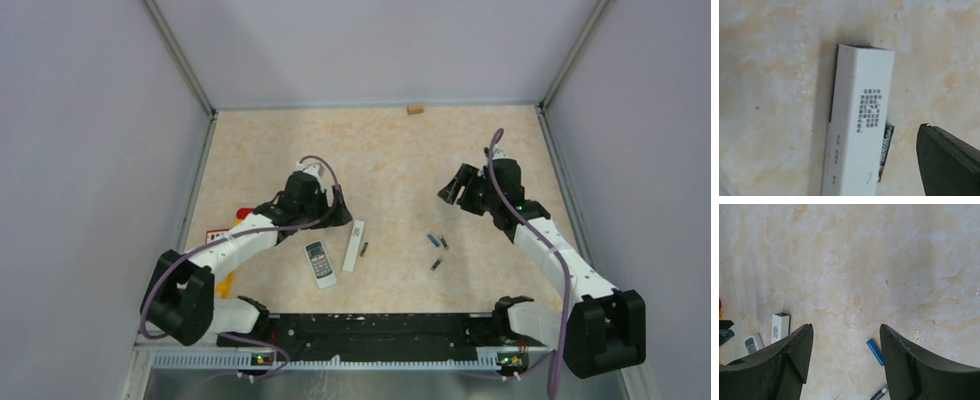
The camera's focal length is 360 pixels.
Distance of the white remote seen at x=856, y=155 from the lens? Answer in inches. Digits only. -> 8.8
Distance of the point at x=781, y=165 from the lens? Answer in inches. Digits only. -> 9.0
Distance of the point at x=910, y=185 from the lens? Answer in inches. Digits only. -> 11.3
